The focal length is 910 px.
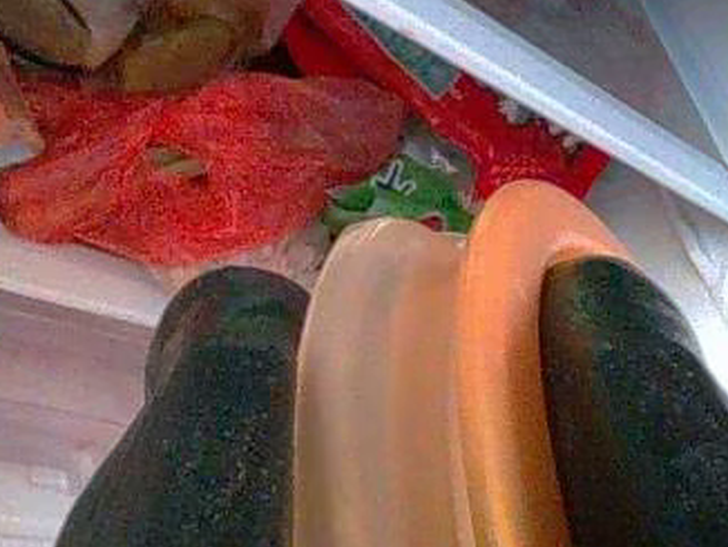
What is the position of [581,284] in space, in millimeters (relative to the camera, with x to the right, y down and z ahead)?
(21, 1, 90)

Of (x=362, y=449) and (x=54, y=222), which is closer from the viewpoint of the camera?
(x=362, y=449)

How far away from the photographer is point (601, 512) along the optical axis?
0.068 m

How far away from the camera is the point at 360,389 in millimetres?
82

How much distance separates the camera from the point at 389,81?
0.455 metres

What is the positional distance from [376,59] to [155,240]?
0.457ft

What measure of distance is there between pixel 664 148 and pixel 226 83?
20.9 cm

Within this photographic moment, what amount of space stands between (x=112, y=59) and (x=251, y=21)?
2.64 inches

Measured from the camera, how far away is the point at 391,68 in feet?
1.489

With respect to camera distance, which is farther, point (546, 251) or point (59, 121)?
point (59, 121)

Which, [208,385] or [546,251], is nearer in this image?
[208,385]

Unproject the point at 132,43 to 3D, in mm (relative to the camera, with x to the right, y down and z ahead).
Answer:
(-106, -106, 416)

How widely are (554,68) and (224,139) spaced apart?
15.0 cm

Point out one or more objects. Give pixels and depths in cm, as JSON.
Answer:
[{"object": "orange container", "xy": [443, 507], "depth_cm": 7.3}]

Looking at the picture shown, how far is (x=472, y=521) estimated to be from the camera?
0.070 m

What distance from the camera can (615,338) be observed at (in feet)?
0.259

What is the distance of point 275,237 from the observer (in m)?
0.431

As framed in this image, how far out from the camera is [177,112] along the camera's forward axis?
0.415m
